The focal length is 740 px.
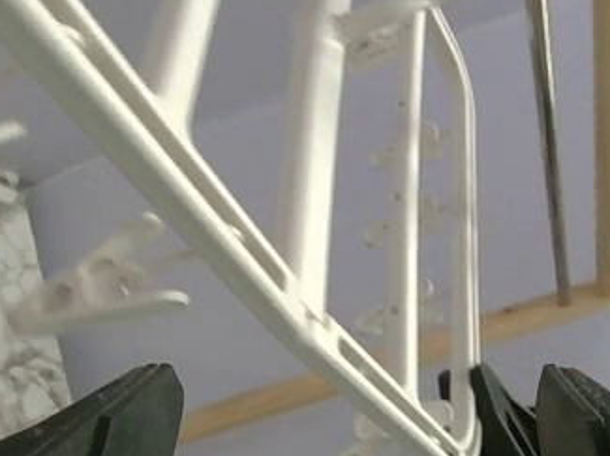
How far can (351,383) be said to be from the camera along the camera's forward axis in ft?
0.873

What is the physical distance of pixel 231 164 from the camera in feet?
3.159

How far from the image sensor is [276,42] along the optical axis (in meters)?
0.854

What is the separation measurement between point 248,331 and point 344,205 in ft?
0.637

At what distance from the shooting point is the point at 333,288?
0.893m

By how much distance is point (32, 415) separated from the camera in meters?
0.825

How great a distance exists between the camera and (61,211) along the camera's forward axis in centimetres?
101.1

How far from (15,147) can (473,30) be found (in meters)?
0.570

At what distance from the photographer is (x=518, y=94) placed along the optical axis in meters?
0.880

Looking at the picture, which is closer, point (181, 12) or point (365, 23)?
point (181, 12)

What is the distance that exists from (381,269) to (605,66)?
534 mm

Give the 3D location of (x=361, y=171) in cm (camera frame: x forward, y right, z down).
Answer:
(91.2, 7.1, -6.8)

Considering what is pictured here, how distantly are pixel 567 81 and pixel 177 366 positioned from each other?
1.935 ft

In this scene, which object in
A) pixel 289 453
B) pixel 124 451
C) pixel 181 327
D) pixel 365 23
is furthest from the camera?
pixel 181 327

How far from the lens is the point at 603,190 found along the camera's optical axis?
45.0 cm

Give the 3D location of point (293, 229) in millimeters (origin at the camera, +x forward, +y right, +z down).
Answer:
(256, -3, 1)

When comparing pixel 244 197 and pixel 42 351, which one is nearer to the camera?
pixel 42 351

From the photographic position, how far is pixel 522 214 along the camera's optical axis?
0.850 m

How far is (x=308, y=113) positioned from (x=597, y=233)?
284 millimetres

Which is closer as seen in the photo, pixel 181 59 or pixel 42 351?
pixel 181 59

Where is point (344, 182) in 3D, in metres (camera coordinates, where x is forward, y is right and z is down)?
(0.914, 0.050, -0.055)

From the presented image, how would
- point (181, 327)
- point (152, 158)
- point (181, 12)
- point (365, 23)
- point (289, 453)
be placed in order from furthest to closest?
1. point (181, 327)
2. point (289, 453)
3. point (365, 23)
4. point (181, 12)
5. point (152, 158)

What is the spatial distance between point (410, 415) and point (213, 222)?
5.88 inches
